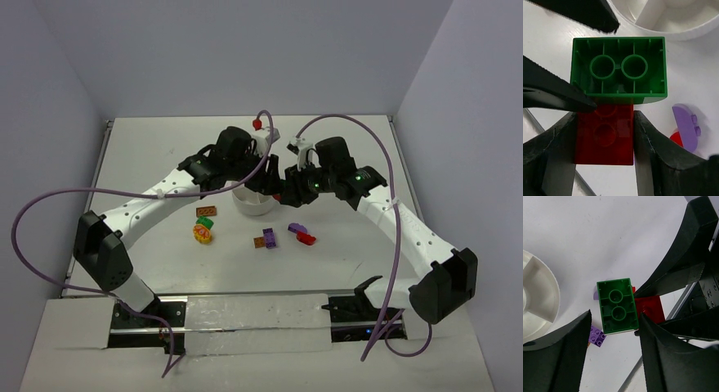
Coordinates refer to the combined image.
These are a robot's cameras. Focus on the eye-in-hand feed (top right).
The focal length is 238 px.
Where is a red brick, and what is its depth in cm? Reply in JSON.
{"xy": [605, 140], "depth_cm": 12.7}
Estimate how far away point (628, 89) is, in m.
0.12
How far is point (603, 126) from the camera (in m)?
0.13
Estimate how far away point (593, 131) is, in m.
0.13
